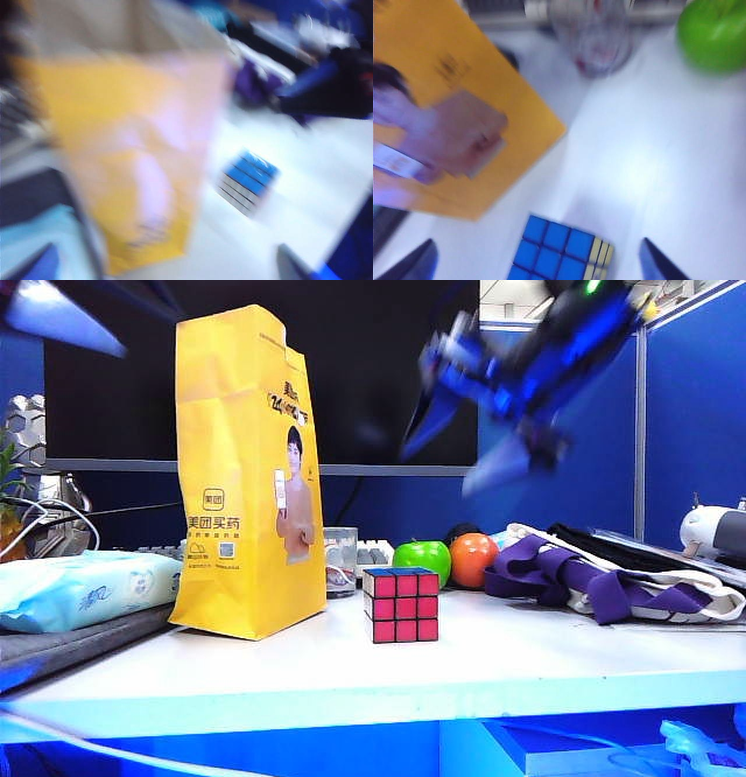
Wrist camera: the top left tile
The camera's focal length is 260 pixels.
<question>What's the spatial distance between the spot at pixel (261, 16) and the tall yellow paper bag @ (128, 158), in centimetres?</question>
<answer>75.5 cm.</answer>
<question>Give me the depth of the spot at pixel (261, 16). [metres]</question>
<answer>0.777 m.</answer>
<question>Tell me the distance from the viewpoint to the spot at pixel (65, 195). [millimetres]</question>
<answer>351 mm.</answer>
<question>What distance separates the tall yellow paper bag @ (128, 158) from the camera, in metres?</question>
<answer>0.168 m.</answer>
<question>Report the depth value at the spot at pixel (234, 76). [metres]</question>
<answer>0.498 m.</answer>
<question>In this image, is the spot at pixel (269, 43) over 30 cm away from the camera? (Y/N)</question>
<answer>Y.</answer>
